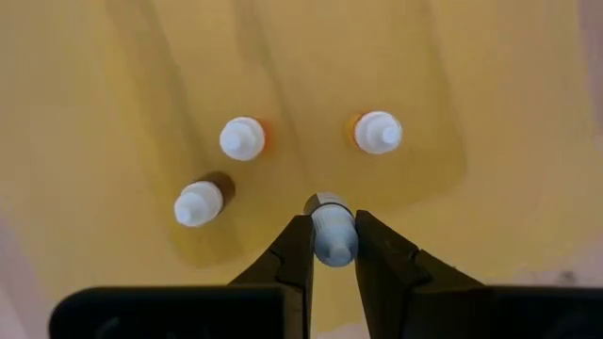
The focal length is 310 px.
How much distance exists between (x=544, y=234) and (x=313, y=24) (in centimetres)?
16.6

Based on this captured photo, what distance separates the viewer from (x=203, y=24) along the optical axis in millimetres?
148

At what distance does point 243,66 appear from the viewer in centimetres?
15.1

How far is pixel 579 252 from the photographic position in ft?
0.54

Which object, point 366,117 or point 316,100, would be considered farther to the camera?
point 316,100

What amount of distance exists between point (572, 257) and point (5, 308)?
0.32 m

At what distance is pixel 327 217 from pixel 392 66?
9.4 cm

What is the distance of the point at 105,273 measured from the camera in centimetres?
16.8

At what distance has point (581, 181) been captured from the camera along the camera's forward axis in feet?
0.52

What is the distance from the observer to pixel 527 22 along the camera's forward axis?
14.8 cm

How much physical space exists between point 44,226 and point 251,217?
0.11 metres

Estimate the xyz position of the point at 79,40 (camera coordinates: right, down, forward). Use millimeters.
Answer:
(-111, -65, 149)

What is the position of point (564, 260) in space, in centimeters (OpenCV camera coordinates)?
(14.5, 5.0, 16.6)

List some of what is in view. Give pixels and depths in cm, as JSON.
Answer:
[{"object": "bottle", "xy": [332, 234], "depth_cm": 9.2}, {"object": "bin", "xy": [123, 76], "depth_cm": 15.2}]

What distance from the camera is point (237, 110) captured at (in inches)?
6.06

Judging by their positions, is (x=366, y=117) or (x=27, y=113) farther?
(x=27, y=113)

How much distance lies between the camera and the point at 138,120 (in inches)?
6.10
